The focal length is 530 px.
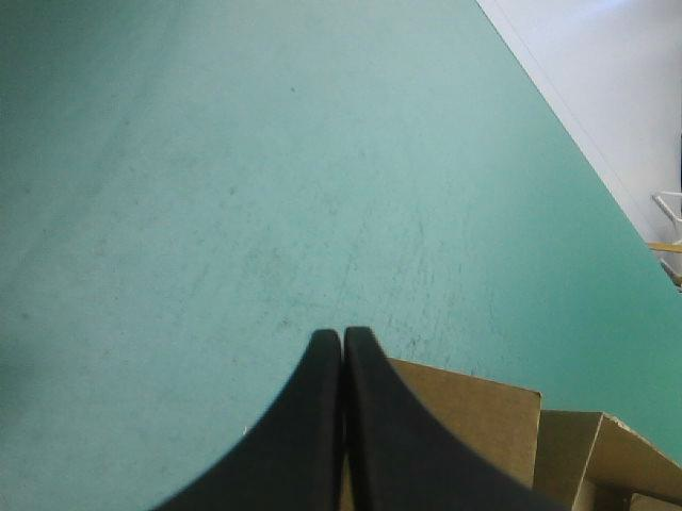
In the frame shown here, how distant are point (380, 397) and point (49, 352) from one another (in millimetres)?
184

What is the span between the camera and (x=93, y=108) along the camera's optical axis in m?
0.25

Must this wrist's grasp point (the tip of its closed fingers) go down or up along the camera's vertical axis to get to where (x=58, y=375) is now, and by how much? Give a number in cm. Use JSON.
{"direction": "down", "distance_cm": 2.9}

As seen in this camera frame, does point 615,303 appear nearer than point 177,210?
No

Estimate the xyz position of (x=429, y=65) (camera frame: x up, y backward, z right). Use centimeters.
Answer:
(14.1, -45.5, 8.0)

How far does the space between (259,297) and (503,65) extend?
39.6 centimetres

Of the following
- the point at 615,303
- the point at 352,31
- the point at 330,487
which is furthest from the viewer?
the point at 615,303

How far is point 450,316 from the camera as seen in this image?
1.351ft

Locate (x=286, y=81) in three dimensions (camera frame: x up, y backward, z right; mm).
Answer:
(94, -336, -32)

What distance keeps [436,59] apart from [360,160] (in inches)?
6.02

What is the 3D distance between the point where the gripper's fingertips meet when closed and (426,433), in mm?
46

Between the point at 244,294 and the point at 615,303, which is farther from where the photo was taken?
the point at 615,303

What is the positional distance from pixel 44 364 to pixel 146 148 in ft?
0.36

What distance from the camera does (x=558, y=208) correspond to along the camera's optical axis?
0.58m

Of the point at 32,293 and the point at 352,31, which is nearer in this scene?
the point at 32,293

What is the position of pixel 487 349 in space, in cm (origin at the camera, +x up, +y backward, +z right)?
(-10.0, -43.8, 12.5)

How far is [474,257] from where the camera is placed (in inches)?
17.74

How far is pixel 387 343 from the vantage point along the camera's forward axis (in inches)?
14.06

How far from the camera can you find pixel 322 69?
361 mm

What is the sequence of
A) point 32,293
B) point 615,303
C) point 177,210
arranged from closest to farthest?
point 32,293
point 177,210
point 615,303

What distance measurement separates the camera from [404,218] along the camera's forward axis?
394 millimetres

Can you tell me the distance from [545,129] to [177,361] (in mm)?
490

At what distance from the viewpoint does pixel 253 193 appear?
0.30 metres

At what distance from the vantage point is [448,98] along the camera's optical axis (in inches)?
18.35

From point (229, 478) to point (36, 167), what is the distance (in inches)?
8.16

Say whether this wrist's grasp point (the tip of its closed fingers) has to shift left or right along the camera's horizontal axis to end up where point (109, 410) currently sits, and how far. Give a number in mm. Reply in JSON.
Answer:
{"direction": "left", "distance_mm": 100}

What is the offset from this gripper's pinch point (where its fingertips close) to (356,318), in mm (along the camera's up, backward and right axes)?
(-27, -222, 11)
